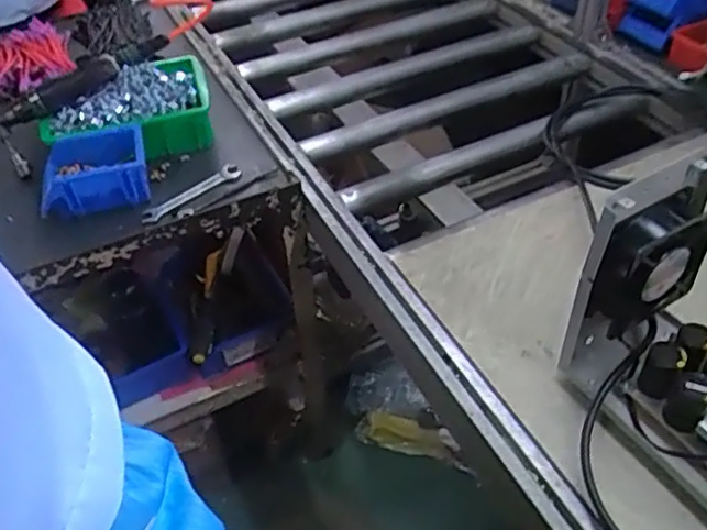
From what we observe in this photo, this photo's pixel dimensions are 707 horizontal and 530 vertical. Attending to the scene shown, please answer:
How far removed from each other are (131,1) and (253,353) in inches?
33.84

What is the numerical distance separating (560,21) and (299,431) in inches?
39.20

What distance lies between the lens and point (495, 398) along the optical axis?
71.5cm

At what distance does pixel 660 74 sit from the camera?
1.120 m

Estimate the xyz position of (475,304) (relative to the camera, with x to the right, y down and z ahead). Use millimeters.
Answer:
(145, 46, 800)

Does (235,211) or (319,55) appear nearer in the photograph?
(235,211)

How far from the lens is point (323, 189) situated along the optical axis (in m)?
0.992

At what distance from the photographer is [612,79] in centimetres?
116.7

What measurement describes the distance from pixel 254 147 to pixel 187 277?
382 millimetres

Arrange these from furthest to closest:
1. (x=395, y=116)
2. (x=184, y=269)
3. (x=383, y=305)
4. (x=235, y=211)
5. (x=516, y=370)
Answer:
(x=184, y=269)
(x=395, y=116)
(x=235, y=211)
(x=383, y=305)
(x=516, y=370)

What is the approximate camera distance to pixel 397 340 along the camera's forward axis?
0.816 m

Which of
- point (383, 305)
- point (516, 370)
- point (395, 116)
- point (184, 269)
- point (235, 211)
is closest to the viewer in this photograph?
point (516, 370)

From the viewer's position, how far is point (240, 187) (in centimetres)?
98.4

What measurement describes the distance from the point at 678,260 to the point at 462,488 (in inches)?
34.89

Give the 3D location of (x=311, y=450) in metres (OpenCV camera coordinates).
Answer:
(-0.090, 0.399, 1.457)

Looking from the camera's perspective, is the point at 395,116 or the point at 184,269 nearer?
the point at 395,116

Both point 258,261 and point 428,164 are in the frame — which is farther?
point 258,261

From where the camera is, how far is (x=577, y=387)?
69.9 centimetres

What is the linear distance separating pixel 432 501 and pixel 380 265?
710 millimetres

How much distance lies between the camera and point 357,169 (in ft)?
4.550

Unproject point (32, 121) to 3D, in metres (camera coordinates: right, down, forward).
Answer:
(-0.473, -0.212, 1.006)

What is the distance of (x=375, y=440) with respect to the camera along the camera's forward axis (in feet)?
4.794

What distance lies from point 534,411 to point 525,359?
0.069 meters
